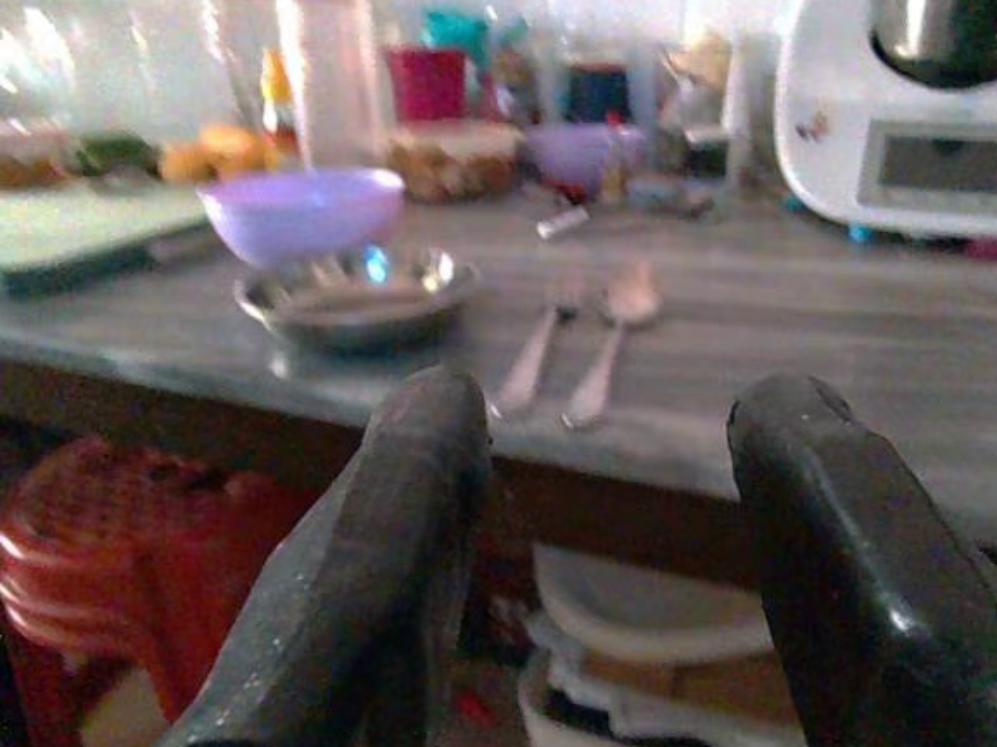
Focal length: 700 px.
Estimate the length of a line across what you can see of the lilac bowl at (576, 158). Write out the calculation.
Real size ≈ 13.2 cm
Opposite edges: (531, 158), (643, 158)
Apparent size = 643 − 531 = 112 px
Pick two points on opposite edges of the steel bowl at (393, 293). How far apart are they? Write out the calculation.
Real size ≈ 12.5 cm
Opposite edges: (250, 316), (477, 280)
Apparent size = √((477 − 250)² + (316 − 280)²) = 230 px
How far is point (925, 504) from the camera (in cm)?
6.7
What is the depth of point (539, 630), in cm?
75.6
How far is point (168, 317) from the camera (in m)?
0.450
